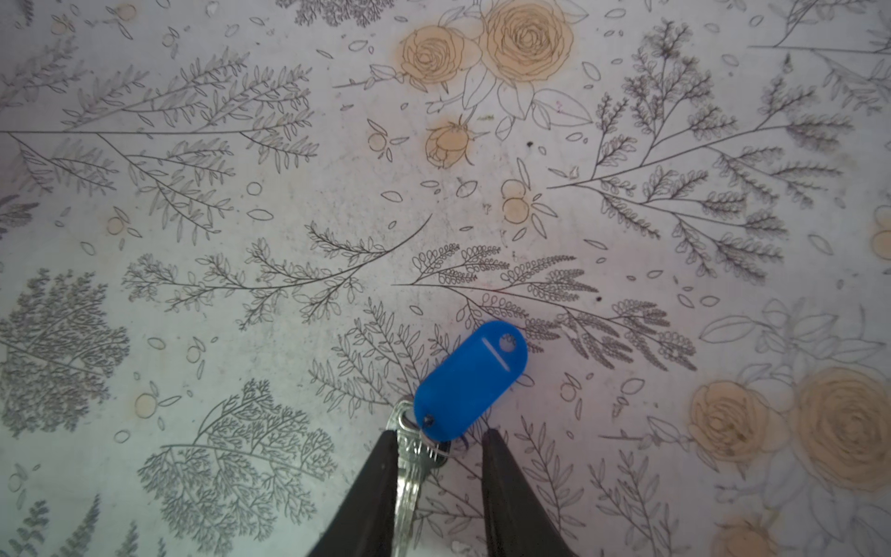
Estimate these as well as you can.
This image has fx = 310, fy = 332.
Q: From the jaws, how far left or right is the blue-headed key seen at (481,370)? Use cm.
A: Right 1.6 centimetres
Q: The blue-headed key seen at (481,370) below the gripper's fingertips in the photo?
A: No
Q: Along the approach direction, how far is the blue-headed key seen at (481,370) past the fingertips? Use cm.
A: 2.3 centimetres
